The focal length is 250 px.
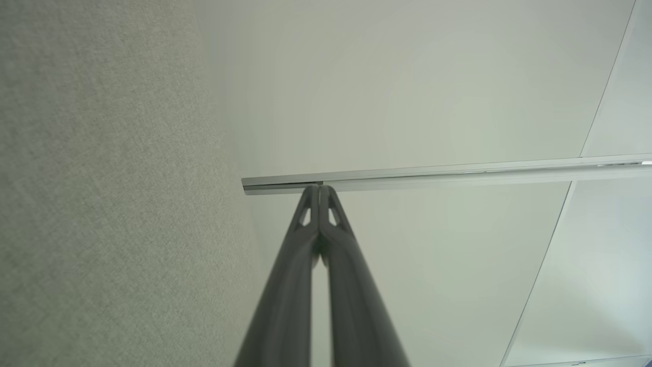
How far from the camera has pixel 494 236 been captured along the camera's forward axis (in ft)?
2.481

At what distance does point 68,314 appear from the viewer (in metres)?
0.137

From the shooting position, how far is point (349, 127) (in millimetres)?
680

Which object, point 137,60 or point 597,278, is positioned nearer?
point 137,60

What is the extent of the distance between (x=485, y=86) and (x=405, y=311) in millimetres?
769

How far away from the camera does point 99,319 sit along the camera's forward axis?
156 mm

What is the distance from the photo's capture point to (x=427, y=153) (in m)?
0.704

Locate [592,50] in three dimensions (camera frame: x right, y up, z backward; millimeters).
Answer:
(652, 302, -570)

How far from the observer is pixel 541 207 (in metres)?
0.715

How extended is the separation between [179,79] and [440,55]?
0.580 m

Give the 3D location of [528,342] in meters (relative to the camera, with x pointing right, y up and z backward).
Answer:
(0.786, -0.652, -0.917)

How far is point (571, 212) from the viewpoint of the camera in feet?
2.320

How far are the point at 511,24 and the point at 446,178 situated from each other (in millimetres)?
400

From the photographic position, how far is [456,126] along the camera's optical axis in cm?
66.7

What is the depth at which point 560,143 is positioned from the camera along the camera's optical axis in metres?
0.666

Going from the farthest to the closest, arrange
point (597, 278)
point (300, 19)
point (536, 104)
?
point (597, 278) → point (536, 104) → point (300, 19)

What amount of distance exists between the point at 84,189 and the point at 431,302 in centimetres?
98.3

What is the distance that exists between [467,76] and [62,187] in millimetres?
742

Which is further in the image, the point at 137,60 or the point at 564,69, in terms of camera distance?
the point at 564,69

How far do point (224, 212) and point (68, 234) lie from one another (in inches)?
8.07

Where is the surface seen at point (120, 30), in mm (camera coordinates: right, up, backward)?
(-160, 113, -189)

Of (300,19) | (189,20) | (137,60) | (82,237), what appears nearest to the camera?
(82,237)
